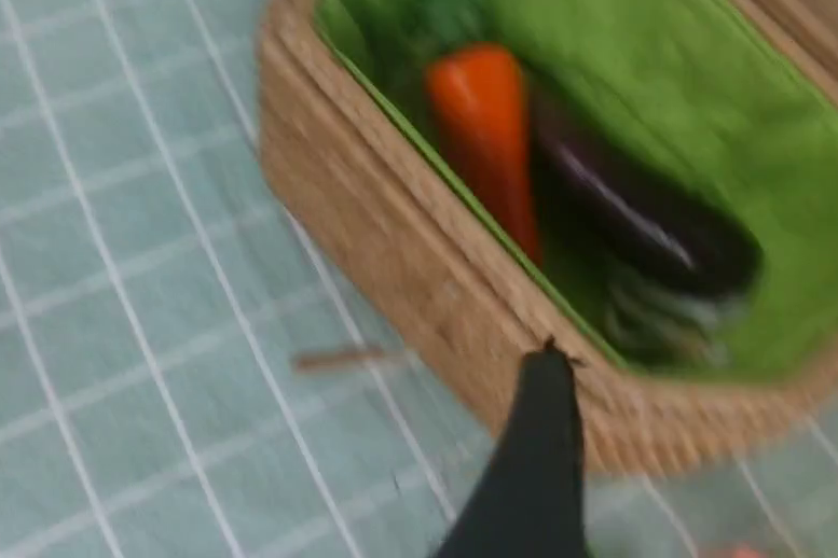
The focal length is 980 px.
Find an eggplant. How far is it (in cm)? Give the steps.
Pixel: (681, 243)
Opposite edges: (532, 141), (743, 294)
Span in pixels = sqrt((743 - 532)^2 + (294 - 141)^2) = 261 px
Physical span: about 10.6 cm
Distance from the camera = focal length * physical span / span in pixels = 980 * 10.6 / 261 = 39.8 cm
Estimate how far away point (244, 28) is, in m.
0.505
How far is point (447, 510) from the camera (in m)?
0.407
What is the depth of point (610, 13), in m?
0.424
